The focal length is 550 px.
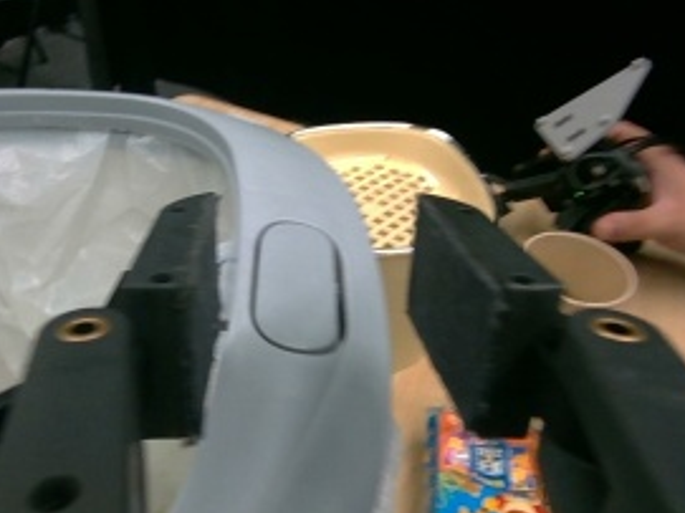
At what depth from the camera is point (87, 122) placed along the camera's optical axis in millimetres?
188

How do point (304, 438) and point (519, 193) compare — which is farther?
point (519, 193)

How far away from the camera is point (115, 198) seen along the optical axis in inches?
7.82

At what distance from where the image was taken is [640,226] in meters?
0.463

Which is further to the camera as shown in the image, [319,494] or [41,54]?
[41,54]

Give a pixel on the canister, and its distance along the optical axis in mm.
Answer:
(387, 190), 410 mm

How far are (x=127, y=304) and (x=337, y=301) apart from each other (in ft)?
0.193

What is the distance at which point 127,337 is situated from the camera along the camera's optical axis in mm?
69

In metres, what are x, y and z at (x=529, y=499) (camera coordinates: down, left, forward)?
(0.138, -0.105, 0.325)

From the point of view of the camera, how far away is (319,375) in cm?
11.2

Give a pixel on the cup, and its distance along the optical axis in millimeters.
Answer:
(582, 269), 457 millimeters

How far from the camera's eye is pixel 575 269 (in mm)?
461

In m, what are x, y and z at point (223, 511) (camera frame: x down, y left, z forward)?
(0.043, 0.020, 0.090)

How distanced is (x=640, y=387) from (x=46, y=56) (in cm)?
262.1

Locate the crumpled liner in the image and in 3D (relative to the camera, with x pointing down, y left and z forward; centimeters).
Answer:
(13,256), at (0.0, 12.8, 19.9)

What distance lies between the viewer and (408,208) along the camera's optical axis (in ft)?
1.304

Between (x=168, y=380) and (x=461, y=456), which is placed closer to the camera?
(x=168, y=380)

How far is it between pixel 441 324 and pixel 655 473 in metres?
0.048

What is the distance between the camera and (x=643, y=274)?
52.8 centimetres

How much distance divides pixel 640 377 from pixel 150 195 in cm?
17.0

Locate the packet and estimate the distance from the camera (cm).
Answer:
[481,494], 32.0 cm
